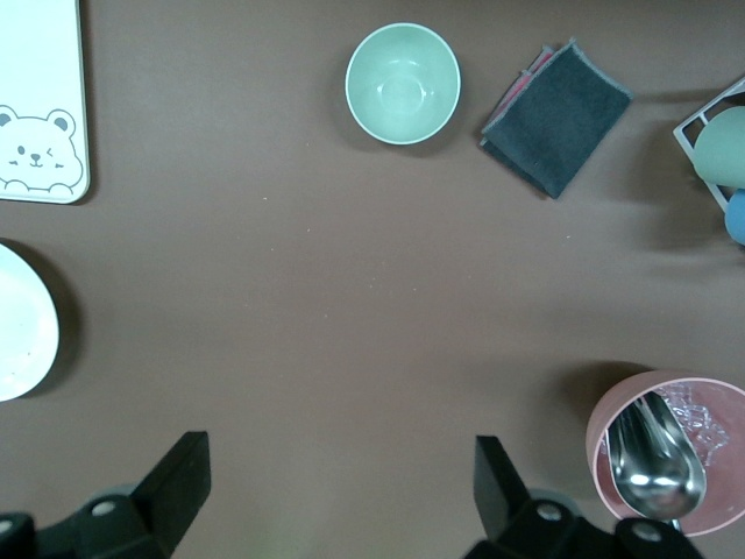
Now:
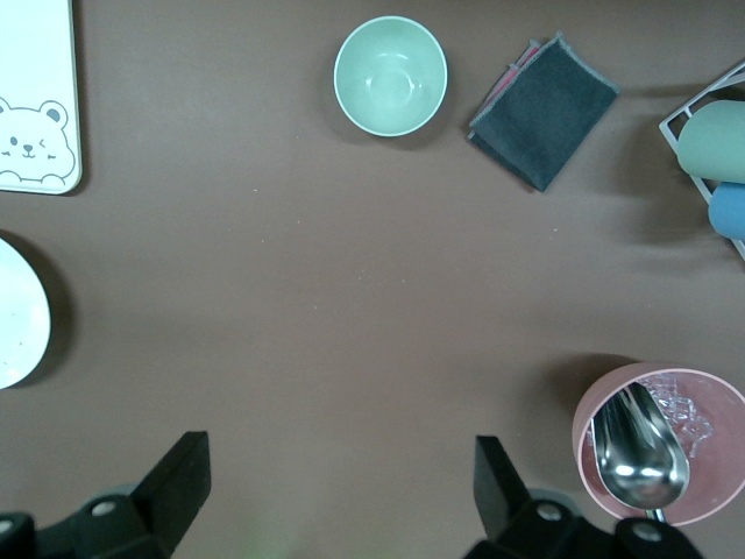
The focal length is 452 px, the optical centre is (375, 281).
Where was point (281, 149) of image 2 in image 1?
[291, 157]
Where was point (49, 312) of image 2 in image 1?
[57, 322]
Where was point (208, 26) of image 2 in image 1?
[217, 33]
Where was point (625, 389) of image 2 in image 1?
[640, 398]
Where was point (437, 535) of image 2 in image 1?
[448, 543]
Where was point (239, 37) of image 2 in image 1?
[248, 44]
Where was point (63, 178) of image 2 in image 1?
[71, 187]
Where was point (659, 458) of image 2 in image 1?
[675, 467]
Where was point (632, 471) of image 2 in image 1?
[647, 480]
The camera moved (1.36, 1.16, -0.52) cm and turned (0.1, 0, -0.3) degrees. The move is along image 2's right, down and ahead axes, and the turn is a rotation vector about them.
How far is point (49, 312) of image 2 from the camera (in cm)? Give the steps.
Match in image 1: (57, 322)
Lens distortion: small
Without the rotation = (57, 322) rotated by (-0.1, 0, 0.3) degrees = (57, 321)
Parallax in y = 321 - 312 = 9 px, too small to triangulate
Depth ≈ 57.6 cm
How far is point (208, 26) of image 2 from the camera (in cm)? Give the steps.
Match in image 1: (217, 33)
Lens distortion: small
Without the rotation = (217, 33) rotated by (-0.1, 0, 0.3) degrees = (218, 33)
Parallax in x = 218 - 208 = 10 px
Pixels from centre = 218 - 375 = -157 px
Depth = (focal length · move right - pixels from centre · move ahead) / parallax = (452 · 1.36 - (-157) · (-0.52)) / 10 = (614.72 - 81.64) / 10 = 533.08 / 10 = 53.3 cm
